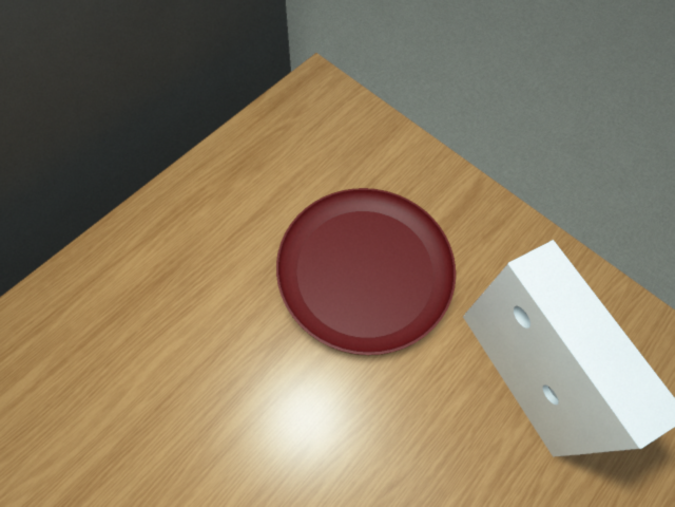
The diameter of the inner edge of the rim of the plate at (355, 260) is 183 mm.
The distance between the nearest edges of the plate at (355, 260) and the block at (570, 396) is 19 mm.
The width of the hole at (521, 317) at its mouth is 20 mm.
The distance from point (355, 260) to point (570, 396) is 242 mm.
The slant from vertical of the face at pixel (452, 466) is 90°.
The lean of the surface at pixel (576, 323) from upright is 90°.
